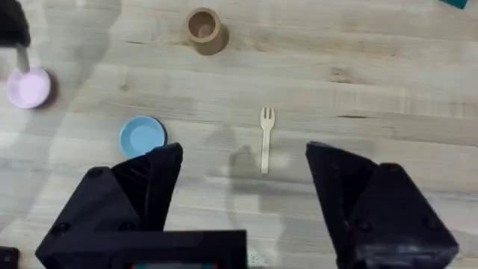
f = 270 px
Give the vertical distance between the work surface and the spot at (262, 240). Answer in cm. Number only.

0.0

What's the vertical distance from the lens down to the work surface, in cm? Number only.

47.4

